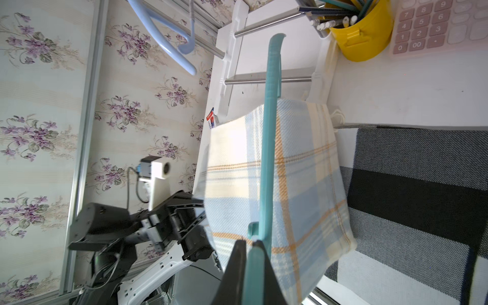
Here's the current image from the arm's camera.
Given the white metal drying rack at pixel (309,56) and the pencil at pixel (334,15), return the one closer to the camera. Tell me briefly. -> That's the pencil.
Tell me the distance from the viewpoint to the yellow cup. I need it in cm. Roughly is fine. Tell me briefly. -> 31 centimeters or so.
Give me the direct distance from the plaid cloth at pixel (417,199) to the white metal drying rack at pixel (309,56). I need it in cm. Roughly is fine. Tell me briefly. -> That's roughly 36 centimeters.
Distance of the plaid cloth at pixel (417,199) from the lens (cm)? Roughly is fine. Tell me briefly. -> It's about 28 centimeters away.
